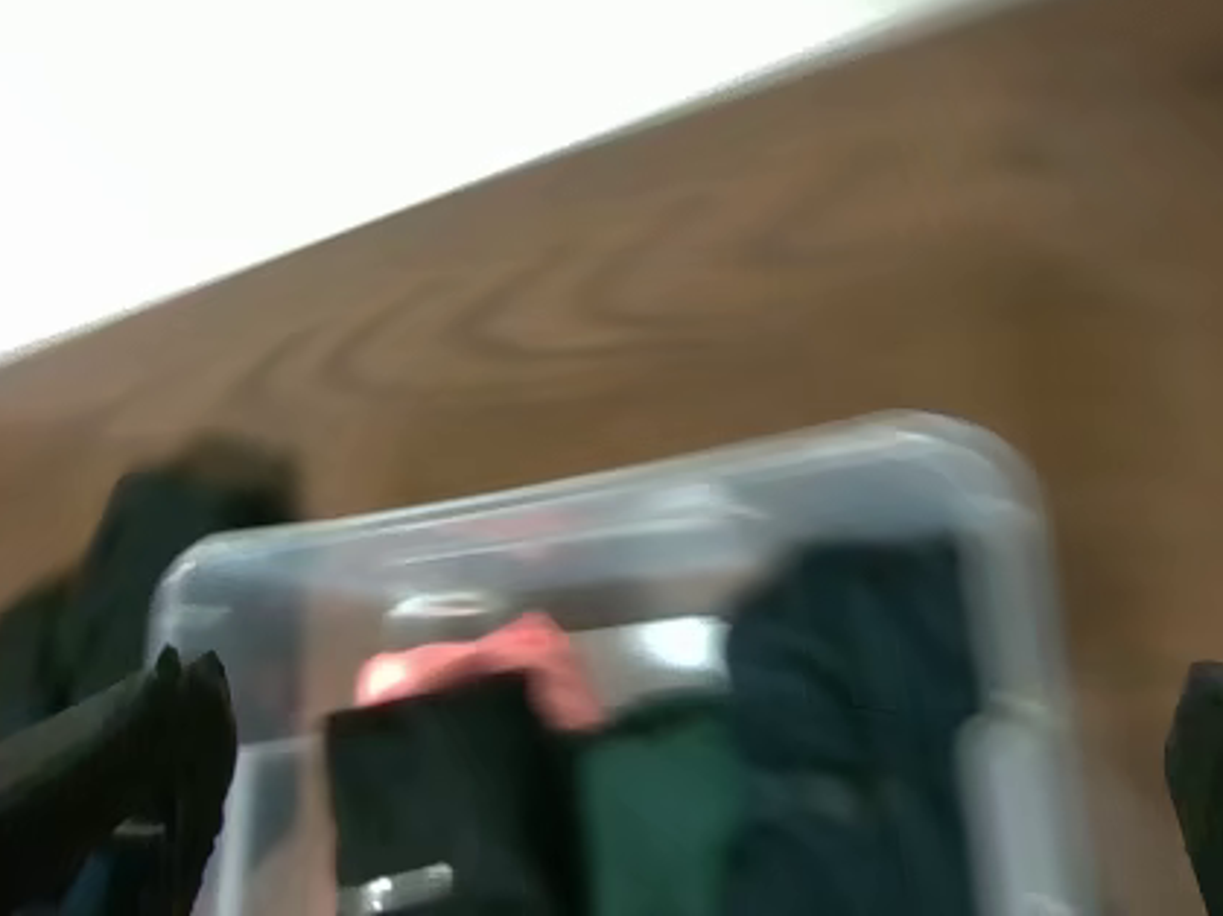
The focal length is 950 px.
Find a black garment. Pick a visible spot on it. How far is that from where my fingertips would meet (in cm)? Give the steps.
Where the fingertips would meet: pixel (698, 734), depth ≈ 9.5 cm
Black garment: pixel (856, 695), depth ≈ 35.9 cm
Ahead = object depth - fingertip depth = 35.9 - 9.5 = 26.4 cm
Right of the fingertips ≈ 5.9 cm
Down from the fingertips ≈ 8.2 cm
Straight-line distance = √(ahead² + right² + down²) = √(26.4² + 5.9² + 8.2²) = 28.3 cm
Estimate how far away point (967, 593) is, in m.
0.37
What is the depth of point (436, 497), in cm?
56.5
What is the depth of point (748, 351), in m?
0.49
